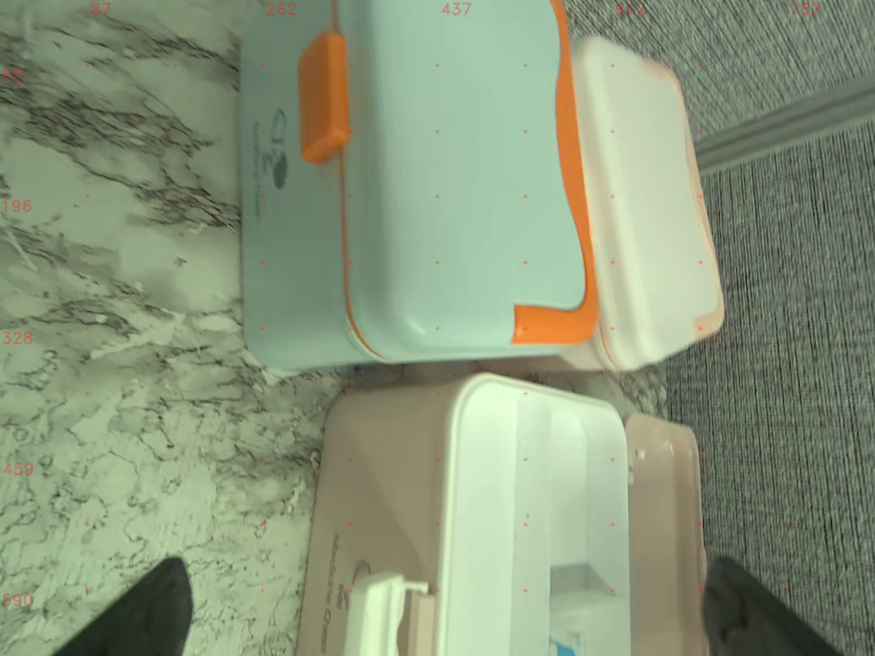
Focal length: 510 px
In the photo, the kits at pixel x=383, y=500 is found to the left of the gripper.
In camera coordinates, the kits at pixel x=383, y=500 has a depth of 262 millimetres.
